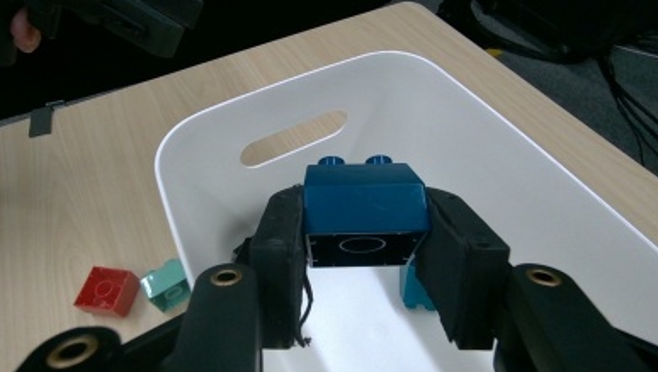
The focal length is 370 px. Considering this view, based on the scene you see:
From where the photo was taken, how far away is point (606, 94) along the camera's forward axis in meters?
1.408

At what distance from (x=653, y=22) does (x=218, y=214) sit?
6.835 feet

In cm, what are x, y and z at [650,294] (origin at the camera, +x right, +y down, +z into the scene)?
(14.8, 5.0, 16.8)

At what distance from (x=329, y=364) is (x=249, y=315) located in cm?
23.3

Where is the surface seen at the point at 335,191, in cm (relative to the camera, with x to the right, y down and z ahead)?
(0.2, 0.1, 8.4)

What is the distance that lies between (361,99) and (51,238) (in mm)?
297

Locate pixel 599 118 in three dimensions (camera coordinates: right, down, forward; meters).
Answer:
(0.982, -0.247, 1.335)

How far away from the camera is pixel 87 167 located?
37.3cm

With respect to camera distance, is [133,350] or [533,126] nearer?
[133,350]

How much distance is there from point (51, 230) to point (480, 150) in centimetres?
36.4

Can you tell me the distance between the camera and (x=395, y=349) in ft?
0.884

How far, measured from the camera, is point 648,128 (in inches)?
51.09

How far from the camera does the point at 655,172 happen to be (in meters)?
1.190

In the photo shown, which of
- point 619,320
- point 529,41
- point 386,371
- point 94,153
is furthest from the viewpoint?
point 529,41

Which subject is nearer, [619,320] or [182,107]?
[619,320]

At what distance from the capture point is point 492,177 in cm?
23.0

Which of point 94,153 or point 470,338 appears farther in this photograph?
point 94,153

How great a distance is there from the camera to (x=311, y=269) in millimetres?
305

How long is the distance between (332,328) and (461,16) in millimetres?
1559

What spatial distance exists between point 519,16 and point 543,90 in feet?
1.242

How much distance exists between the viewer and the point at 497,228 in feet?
0.798

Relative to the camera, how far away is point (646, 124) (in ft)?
4.288

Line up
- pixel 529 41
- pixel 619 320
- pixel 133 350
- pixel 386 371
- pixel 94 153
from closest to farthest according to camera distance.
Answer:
pixel 133 350, pixel 619 320, pixel 386 371, pixel 94 153, pixel 529 41
